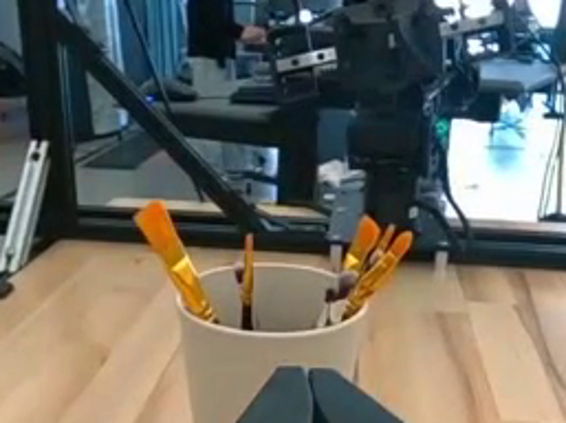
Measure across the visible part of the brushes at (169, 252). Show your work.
Real span ≈ 5.3 cm
Opposite edges: (146, 205), (203, 318)
Span in pixels = √((203 - 146)² + (318 - 205)²) = 127 px
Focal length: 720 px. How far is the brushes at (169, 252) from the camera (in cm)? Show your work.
Depth = focal length × real span / span in pixels = 720 × 5.3 / 127 = 30.0 cm
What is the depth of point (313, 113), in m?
1.229
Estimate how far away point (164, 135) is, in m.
0.726
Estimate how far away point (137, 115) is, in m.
0.721
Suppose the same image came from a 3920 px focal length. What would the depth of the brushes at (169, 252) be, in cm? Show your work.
Depth = focal length × real span / span in pixels = 3920 × 5.3 / 127 = 163.6 cm
